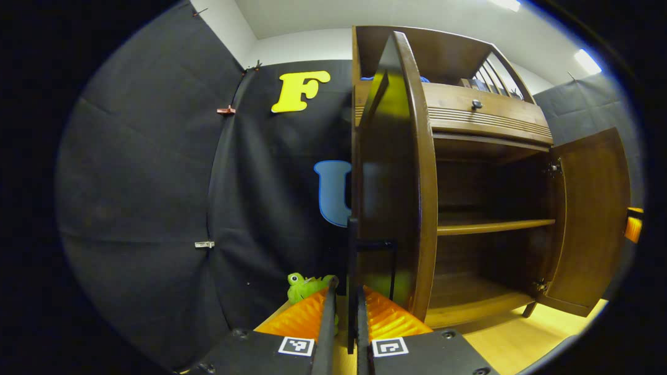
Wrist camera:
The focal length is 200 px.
> Where along the depth axis is the spot at pixel (302, 154), counting from the camera? I need it in cm. Round it.
86
> Distance of the spot at pixel (436, 103) from the lens? I need it in cm. Round it.
36
> Tell me the distance between the camera and the spot at pixel (300, 314). I need it in cm. Round it.
9
> How far from the camera would you say the spot at pixel (269, 278) is? I need it in cm. Round it.
79
